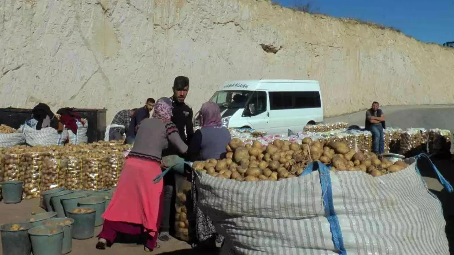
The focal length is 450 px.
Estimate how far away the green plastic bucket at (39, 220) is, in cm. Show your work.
Opposite edges: (27, 222), (56, 214)
Actual size ≈ 36.1 cm
Size in pixels = √((56 − 27)² + (222 − 214)²) = 30 px
Depth = focal length × actual size / size in pixels = 450 × 36.1 / 30 = 541.5 cm
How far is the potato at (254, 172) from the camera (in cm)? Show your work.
Opposite edges: (246, 170), (261, 173)
Actual size ≈ 11.6 cm
Size in pixels = √((261 − 246)² + (173 − 170)²) = 15 px
Depth = focal length × actual size / size in pixels = 450 × 11.6 / 15 = 348.0 cm
